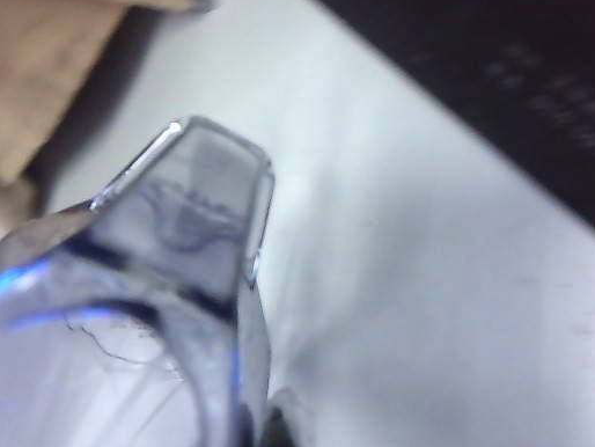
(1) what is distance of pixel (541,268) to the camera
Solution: Approximately 14.6 cm.
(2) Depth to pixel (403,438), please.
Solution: Approximately 15.5 cm.
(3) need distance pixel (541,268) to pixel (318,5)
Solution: Approximately 11.7 cm.
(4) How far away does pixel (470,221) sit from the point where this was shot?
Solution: Approximately 15.5 cm.
